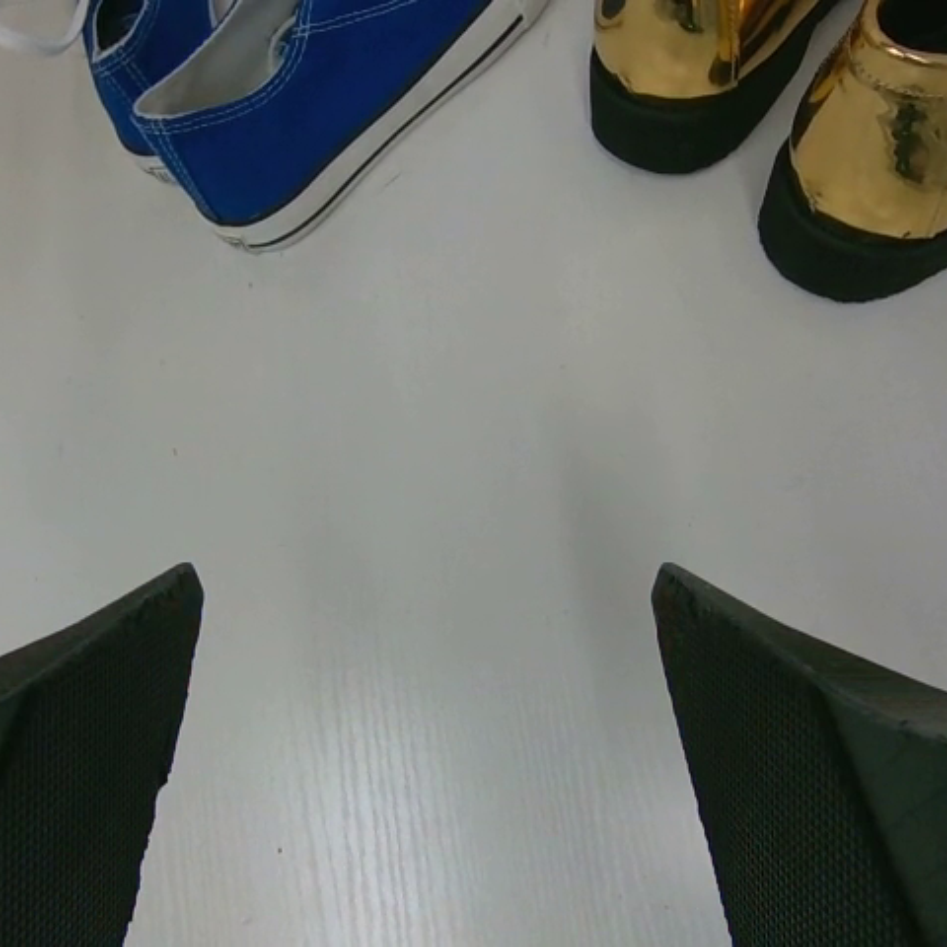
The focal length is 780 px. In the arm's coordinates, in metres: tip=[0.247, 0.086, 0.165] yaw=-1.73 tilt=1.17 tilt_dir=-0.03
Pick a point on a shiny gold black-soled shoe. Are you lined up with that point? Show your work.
Shiny gold black-soled shoe: pixel (930, 139)
Where the gripper would land if it went straight down: (537, 641)
Gap right in the image ≈ 0.135 m
Gap up in the image ≈ 0.139 m
Image right, in the arm's axes = (cos(yaw), sin(yaw)) = (cos(-1.73), sin(-1.73)) = (-0.159, -0.987)
Image up, in the arm's axes = (-sin(yaw), cos(yaw)) = (0.987, -0.159)
Move = gap right × image right + gap up × image up = 0.135 × (-0.159, -0.987) + 0.139 × (0.987, -0.159) = (0.116, -0.155) m
Goal = tip + move = (0.247, 0.086) + (0.116, -0.155) = (0.363, -0.069) m
Length of the move = √(0.116² + (-0.155)²) = 0.194 m
Lined up (within 0.02 m)? 0.194 ≥ 0.02, so no
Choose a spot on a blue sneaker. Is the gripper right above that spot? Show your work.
Blue sneaker: pixel (281, 113)
Where the gripper would land if it went straight down: (537, 641)
Gap right in the image ≈ -0.092 m
Gap up in the image ≈ 0.217 m
Image right, in the arm's axes = (cos(yaw), sin(yaw)) = (cos(-1.73), sin(-1.73)) = (-0.159, -0.987)
Image up, in the arm's axes = (-sin(yaw), cos(yaw)) = (0.987, -0.159)
Move = gap right × image right + gap up × image up = -0.092 × (-0.159, -0.987) + 0.217 × (0.987, -0.159) = (0.229, 0.056) m
Goal = tip + move = (0.247, 0.086) + (0.229, 0.056) = (0.476, 0.142) m
Length of the move = √(0.229² + 0.056²) = 0.236 m
Lined up (within 0.02 m)? 0.236 ≥ 0.02, so no
